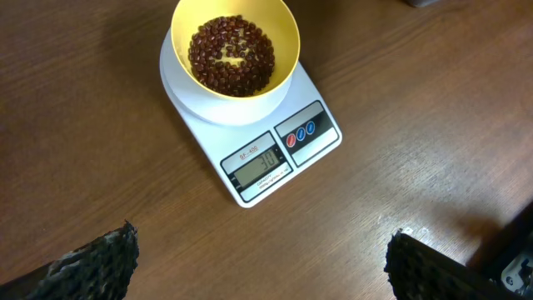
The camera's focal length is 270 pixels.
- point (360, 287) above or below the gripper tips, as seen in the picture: below
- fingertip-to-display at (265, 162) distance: 8.5 inches
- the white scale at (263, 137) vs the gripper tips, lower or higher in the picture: higher
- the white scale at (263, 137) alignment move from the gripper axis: 0.2 inches to the left, 2.0 inches down
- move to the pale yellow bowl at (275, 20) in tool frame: 0.3 inches to the right, 2.8 inches up, 9.5 inches forward
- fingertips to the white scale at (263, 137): 8.6 inches
